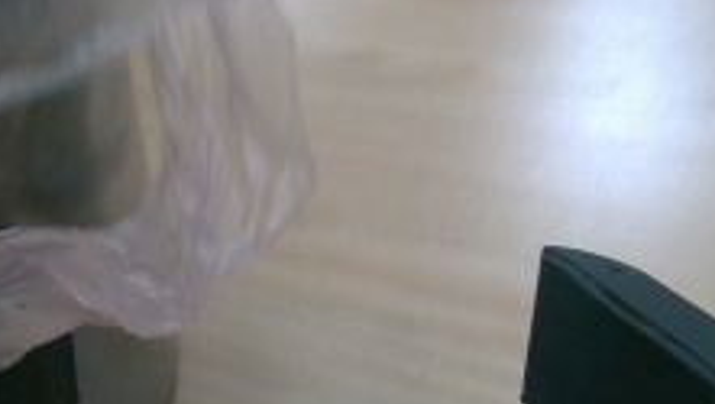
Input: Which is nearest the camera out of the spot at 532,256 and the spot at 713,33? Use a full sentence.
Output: Comparing the spot at 532,256 and the spot at 713,33, the smaller distance from the camera belongs to the spot at 532,256.
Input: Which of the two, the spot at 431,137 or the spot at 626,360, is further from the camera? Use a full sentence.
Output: Of the spot at 431,137 and the spot at 626,360, the one sitting further away is the spot at 431,137.
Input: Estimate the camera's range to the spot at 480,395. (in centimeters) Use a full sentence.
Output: The camera's distance to the spot at 480,395 comes out to 17.4 cm.
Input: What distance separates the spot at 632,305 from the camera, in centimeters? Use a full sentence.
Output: The depth at the spot at 632,305 is 8.4 cm.
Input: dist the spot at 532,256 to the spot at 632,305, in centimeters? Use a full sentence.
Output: The vector from the spot at 532,256 to the spot at 632,305 has a length of 12.5 cm.
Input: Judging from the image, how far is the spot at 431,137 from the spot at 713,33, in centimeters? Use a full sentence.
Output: A string stretched from the spot at 431,137 to the spot at 713,33 would measure 12.3 cm.
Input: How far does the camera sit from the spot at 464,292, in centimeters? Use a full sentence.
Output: The photo places the spot at 464,292 at a depth of 19.8 cm.
